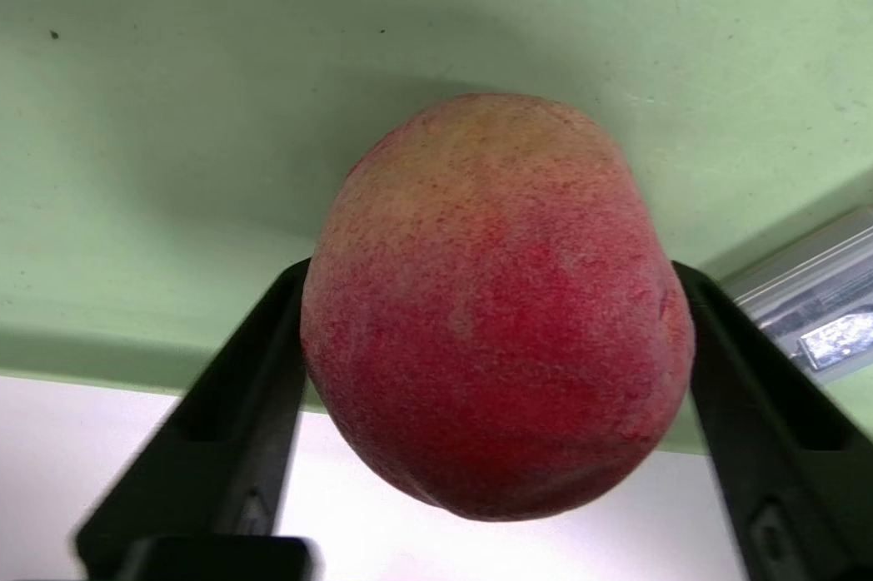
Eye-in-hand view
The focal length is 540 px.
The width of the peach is 0.058 meters.
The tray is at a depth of 0.125 meters.
